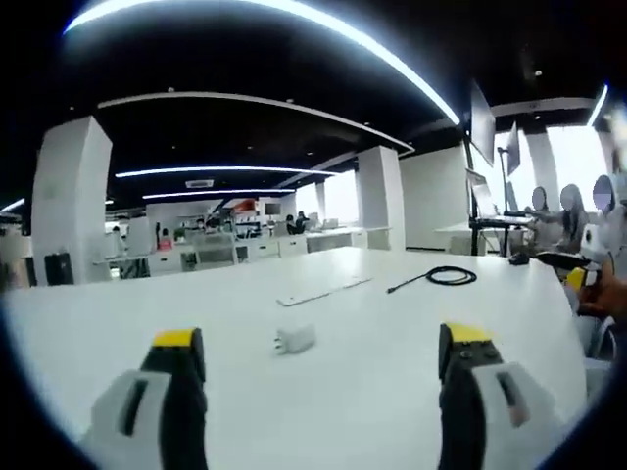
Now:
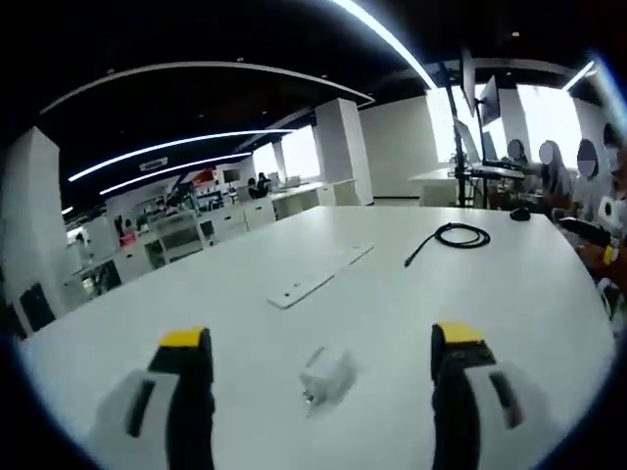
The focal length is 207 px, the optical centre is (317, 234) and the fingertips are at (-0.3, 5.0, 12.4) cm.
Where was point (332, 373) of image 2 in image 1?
[296, 331]
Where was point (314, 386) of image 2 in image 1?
[282, 335]
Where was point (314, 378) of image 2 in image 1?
[283, 332]
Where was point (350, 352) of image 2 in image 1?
[314, 327]
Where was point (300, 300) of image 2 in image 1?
[300, 303]
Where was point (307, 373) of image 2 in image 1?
[281, 328]
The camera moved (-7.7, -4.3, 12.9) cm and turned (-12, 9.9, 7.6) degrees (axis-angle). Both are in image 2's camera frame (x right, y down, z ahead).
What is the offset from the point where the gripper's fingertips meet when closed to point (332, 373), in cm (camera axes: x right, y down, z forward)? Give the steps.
Match in image 1: (296, 331)
Lens distortion: too large to triangulate
Depth ≈ 16.1 cm
Right of the camera ≈ 1.4 cm
Down from the camera ≈ 13.0 cm
Offset = (right, down, depth) - fingertips = (1.4, 13.0, 16.1) - (-0.3, 5.0, 12.4) = (1.7, 8.0, 3.7) cm
Would closing now pinch that exact spot? no
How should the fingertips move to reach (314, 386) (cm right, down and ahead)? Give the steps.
Match in image 1: (282, 335)
Lens distortion: too large to triangulate
Depth ≈ 15.1 cm
Right of the camera ≈ -0.2 cm
Down from the camera ≈ 13.9 cm
Offset = (right, down, depth) - fingertips = (-0.2, 13.9, 15.1) - (-0.3, 5.0, 12.4) = (0.1, 8.9, 2.7) cm
Would closing now pinch that exact spot? no
